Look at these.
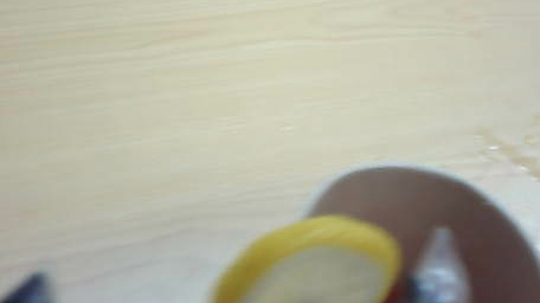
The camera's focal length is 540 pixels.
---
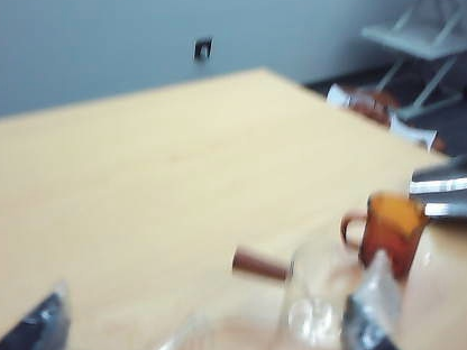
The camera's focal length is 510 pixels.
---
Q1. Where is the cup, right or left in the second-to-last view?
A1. Right

